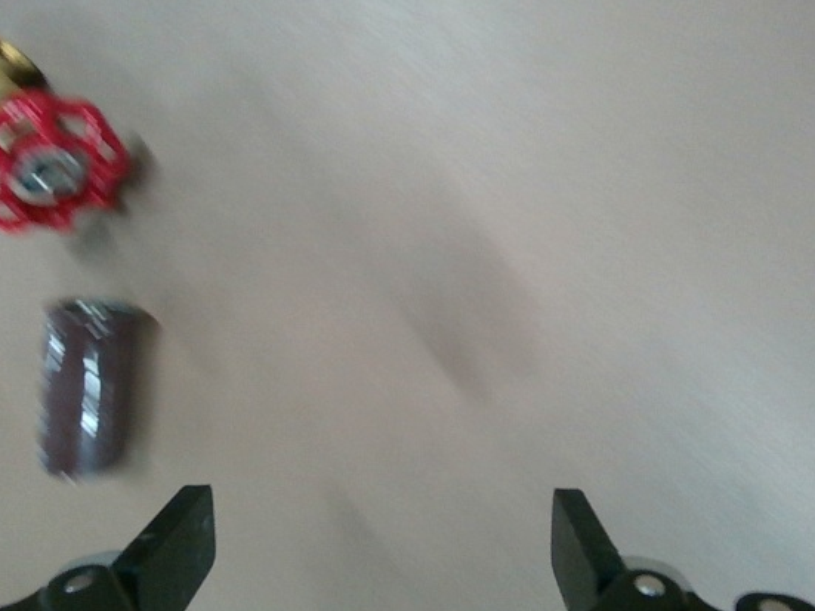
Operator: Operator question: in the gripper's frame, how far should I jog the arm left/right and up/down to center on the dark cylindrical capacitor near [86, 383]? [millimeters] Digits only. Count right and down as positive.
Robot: (-108, -30)
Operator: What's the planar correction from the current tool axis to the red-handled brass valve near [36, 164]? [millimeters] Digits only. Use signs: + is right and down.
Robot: (-108, -103)
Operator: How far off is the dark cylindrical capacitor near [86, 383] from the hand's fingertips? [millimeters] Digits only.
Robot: 120
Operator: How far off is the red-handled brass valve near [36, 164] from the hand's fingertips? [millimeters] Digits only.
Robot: 151
